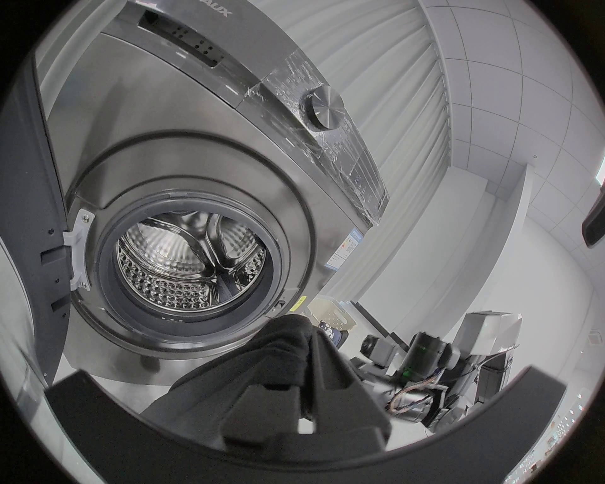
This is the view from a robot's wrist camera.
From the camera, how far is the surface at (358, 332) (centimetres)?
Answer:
I'd estimate 165.2cm.
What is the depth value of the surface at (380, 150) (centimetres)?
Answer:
Approximately 100.3cm.
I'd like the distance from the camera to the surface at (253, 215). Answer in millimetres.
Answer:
Somewhere near 223mm.
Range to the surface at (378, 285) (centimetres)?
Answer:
Estimated at 226.0cm.
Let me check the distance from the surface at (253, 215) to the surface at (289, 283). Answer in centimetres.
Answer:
~18.7cm
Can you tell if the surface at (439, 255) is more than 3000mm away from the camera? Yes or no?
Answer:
no
